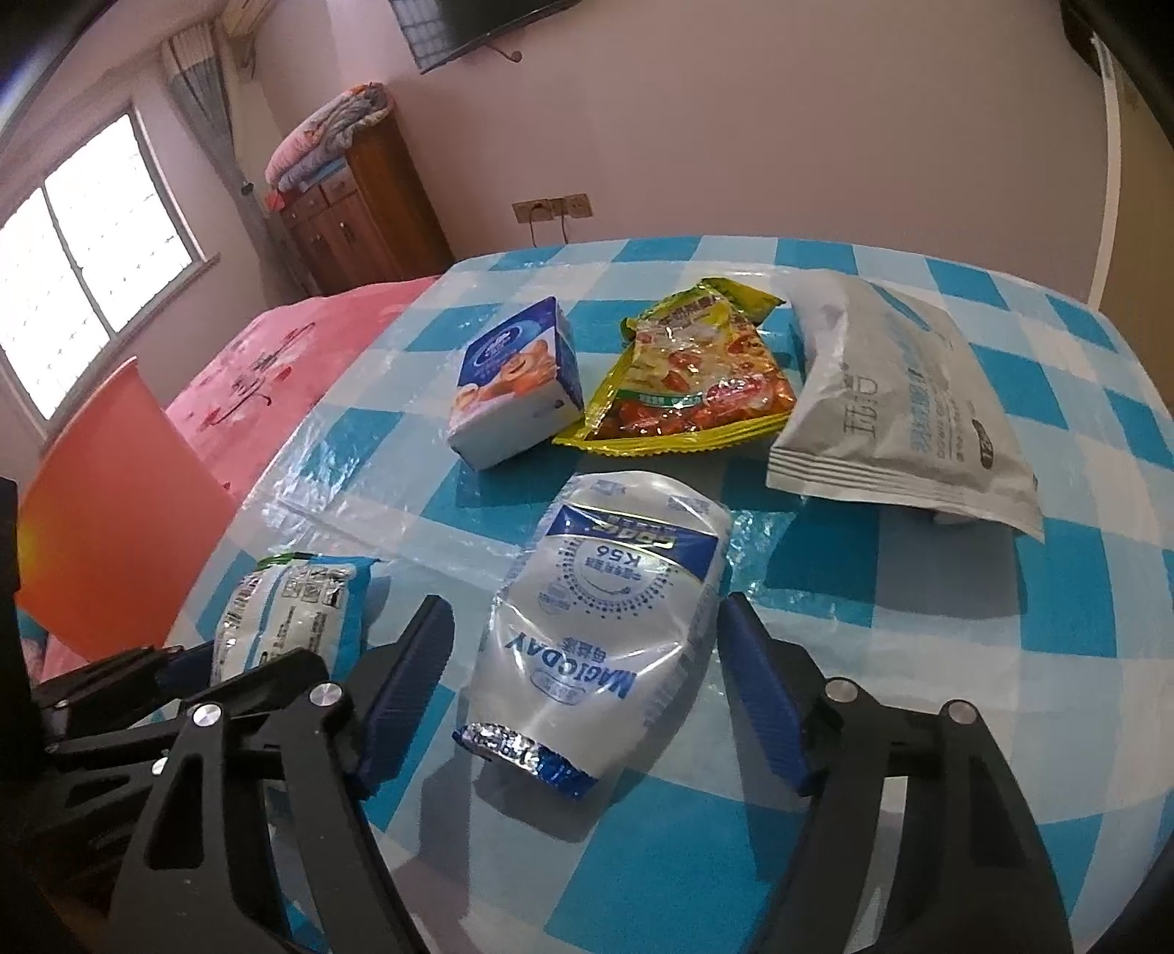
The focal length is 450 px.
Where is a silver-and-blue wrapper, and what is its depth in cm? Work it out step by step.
Position in the image: (610, 632)
Endpoints: (503, 583), (690, 669)
Span in the image = sqrt((690 - 503)^2 + (669 - 583)^2) = 206 px
Physical span ≈ 5.3 cm
Distance = focal length * physical span / span in the image = 450 * 5.3 / 206 = 11.6 cm
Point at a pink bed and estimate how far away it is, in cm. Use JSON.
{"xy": [279, 360], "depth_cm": 72.9}
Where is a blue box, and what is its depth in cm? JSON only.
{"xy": [514, 390], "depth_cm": 15.8}
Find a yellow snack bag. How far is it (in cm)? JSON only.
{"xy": [690, 375], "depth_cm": 16.5}
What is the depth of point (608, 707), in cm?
9.5
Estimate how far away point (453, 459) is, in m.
0.195
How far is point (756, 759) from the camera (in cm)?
9.5
